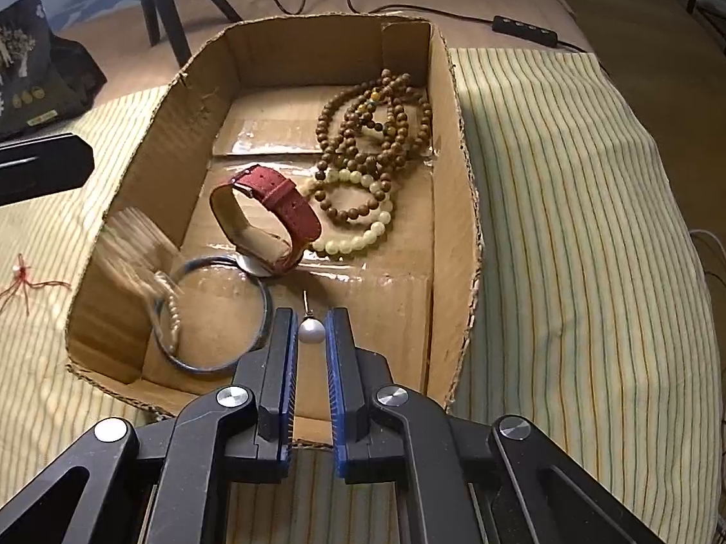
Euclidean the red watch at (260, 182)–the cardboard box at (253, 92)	6.0 in
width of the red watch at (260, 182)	2.1 in
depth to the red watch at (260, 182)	7.2 in
